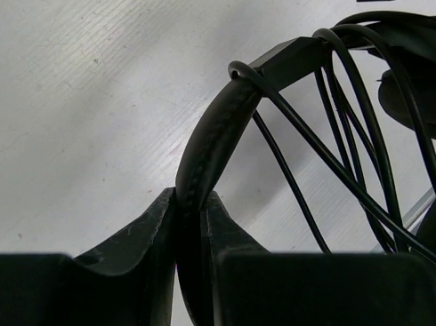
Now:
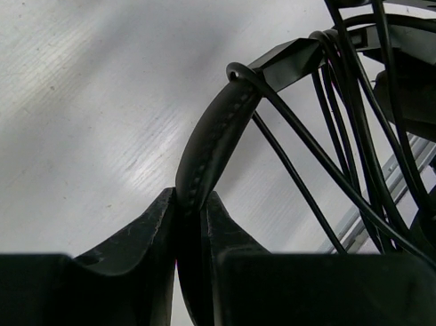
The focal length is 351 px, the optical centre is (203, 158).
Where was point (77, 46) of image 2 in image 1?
[124, 15]
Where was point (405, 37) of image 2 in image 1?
moved
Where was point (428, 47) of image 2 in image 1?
moved
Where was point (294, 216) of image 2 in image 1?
[347, 213]
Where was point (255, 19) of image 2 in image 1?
out of view
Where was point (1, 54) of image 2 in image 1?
[43, 22]
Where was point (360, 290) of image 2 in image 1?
on the gripper
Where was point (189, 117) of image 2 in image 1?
hidden
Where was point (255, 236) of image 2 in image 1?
[303, 233]
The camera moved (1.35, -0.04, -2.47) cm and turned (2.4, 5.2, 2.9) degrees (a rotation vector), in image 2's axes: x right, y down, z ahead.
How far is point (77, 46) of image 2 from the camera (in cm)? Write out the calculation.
Same point in image 1: (124, 15)
Lens distortion: small
With the camera's turn undone = (124, 15) rotated by (-2.4, -5.2, -2.9) degrees = (84, 33)
Parallax in y = 33 − 46 = -13 px
Pixels from centre = 33 − 158 = -125 px
Depth = (focal length × move down − pixels from centre × move ahead) ÷ parallax = (351 × (-0.04) − (-125) × (-2.47)) ÷ (-13) = (-14.04 − 308.75) ÷ (-13) = -322.79 ÷ (-13) = 24.8 cm
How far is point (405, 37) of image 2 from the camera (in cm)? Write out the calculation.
Same point in image 1: it moved, so can't triangulate
Depth by eye ≈ 12.4 cm
